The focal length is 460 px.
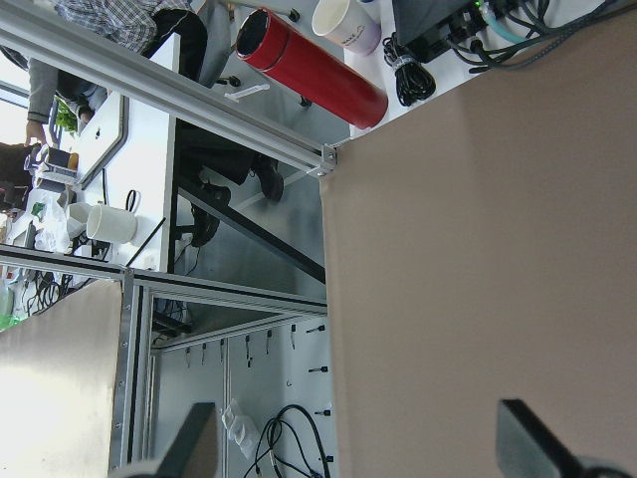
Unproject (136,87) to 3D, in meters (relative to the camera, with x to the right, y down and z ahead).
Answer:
(-0.178, -0.151, 0.453)

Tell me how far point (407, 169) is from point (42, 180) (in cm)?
139.0

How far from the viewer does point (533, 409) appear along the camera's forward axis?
0.413 meters

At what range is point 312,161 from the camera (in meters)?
0.629

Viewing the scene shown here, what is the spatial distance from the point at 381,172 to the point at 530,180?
0.691 feet

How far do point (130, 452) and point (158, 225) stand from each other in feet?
1.530

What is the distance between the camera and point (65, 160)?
5.116ft

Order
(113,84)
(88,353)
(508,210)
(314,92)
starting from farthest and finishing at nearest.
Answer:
(88,353) → (314,92) → (508,210) → (113,84)

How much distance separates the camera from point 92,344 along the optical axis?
1.004m

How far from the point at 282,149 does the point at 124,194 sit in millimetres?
797

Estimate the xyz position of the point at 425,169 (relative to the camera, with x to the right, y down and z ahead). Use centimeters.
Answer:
(13.0, -8.7, 56.6)

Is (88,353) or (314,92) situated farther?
(88,353)

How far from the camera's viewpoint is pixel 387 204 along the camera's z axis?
60.1cm

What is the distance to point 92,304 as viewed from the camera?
1.048 m

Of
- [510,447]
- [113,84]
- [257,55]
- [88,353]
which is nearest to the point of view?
[510,447]

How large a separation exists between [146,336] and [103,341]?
0.302 ft

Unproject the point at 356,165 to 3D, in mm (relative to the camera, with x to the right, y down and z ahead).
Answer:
(54, -108, 664)

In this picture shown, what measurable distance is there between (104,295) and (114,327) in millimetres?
111

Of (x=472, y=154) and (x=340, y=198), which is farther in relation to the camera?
(x=340, y=198)

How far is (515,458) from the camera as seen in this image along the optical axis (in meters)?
0.119

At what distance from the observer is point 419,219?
555 mm

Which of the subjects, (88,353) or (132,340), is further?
(88,353)

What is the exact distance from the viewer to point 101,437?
87.3 centimetres
